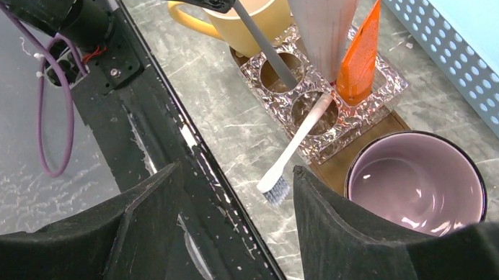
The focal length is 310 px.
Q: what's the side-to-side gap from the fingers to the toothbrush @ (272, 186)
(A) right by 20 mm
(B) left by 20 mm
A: (A) right by 20 mm
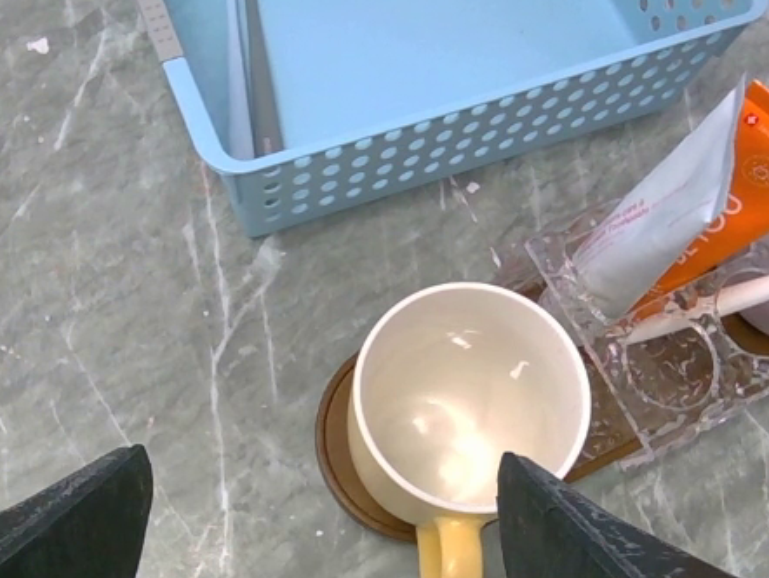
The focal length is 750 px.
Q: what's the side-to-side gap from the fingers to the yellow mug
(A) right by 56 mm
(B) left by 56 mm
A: (A) right by 56 mm
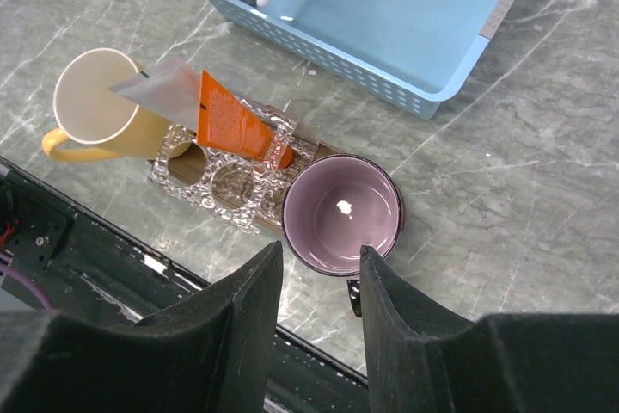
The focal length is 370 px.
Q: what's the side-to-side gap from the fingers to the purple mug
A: Right by 15 mm.
